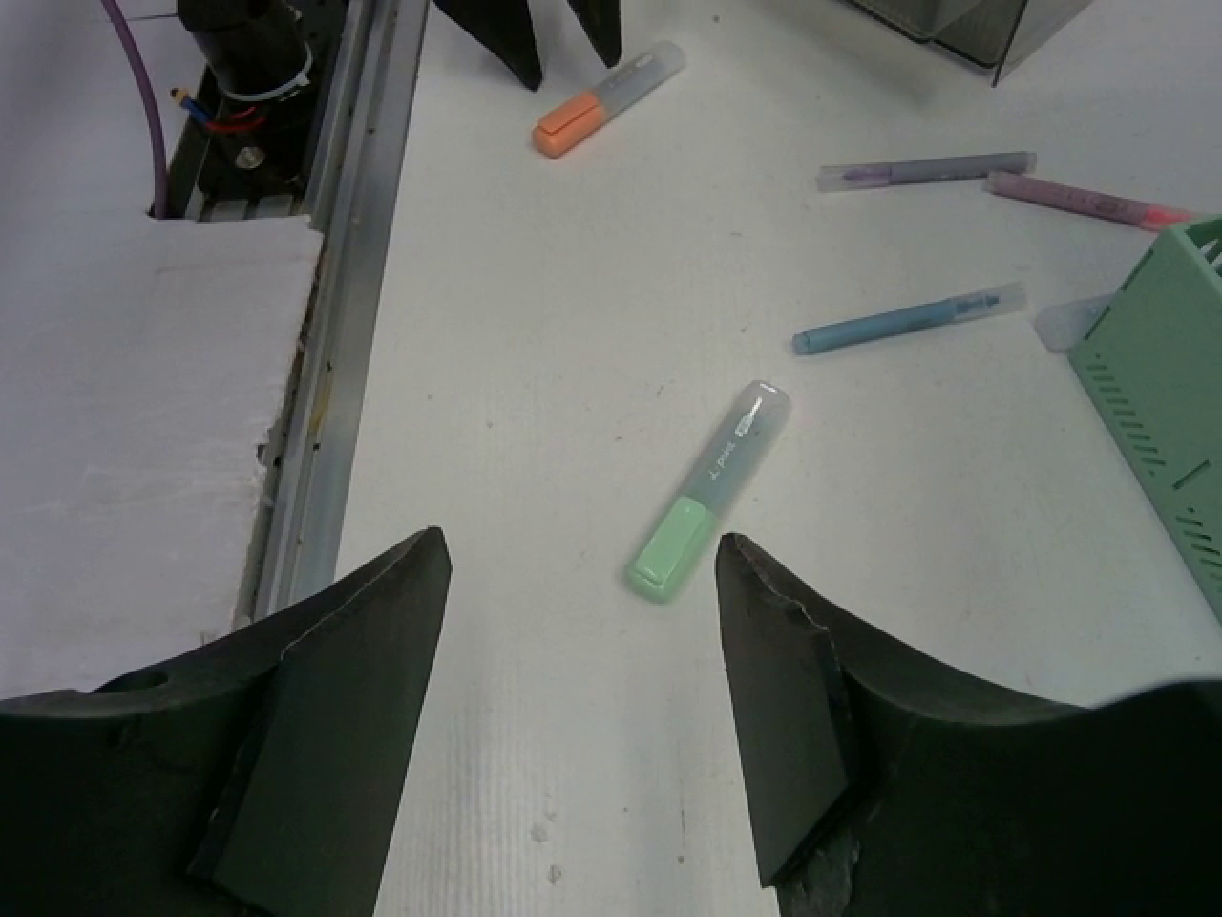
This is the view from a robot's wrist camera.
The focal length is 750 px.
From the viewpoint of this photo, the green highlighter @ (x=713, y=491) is 0.33 m away.
